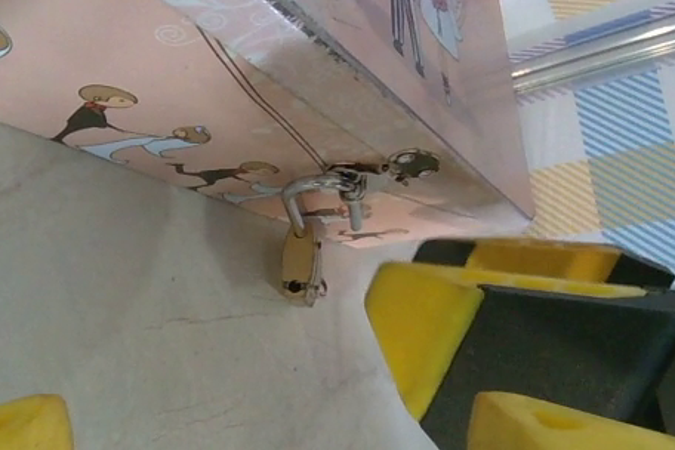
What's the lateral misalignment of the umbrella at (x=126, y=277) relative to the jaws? I don't see any umbrella in this image.
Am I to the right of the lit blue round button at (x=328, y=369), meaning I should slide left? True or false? I don't see any lit blue round button in this image.
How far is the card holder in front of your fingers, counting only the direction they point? I can't find the card holder in this picture.
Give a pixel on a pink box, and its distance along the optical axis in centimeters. (x=95, y=42), 11.3 cm
